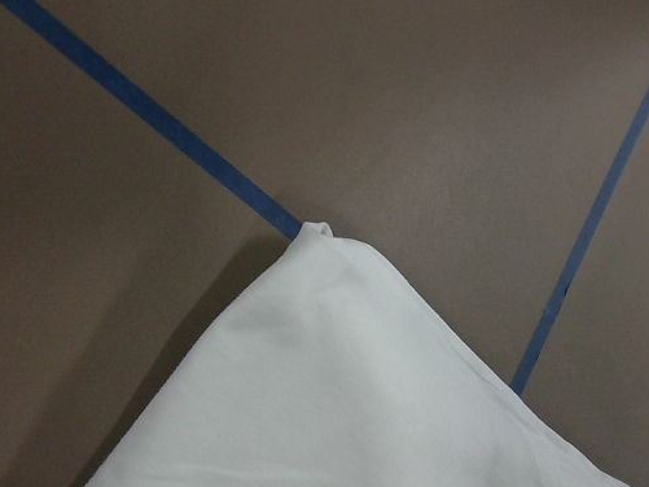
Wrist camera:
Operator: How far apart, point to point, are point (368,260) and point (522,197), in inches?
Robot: Around 5 inches, point to point.
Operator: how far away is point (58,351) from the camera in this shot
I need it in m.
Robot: Approximately 0.24 metres.
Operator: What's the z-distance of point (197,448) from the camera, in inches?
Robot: Point (197,448) sits about 10 inches away.
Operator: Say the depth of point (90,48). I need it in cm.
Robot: Depth: 26 centimetres.
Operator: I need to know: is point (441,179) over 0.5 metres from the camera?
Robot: No.
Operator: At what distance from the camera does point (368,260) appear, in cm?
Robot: Somewhere near 30 centimetres.
